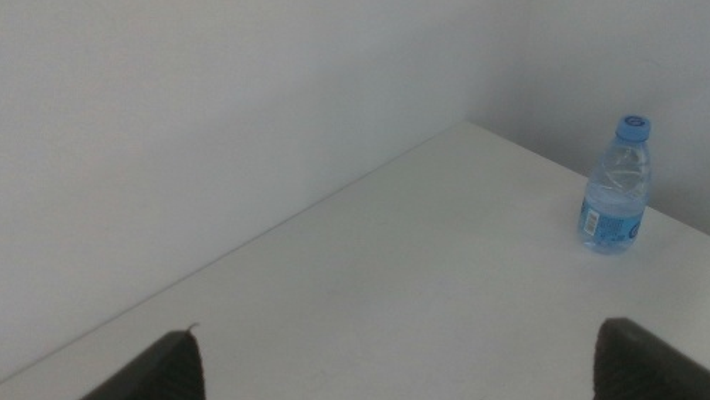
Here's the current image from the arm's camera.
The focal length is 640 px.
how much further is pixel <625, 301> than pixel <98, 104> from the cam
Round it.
10 centimeters
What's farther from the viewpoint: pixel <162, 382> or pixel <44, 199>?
pixel <44, 199>
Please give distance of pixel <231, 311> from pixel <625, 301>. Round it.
40 centimeters
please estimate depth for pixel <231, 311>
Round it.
66 centimeters
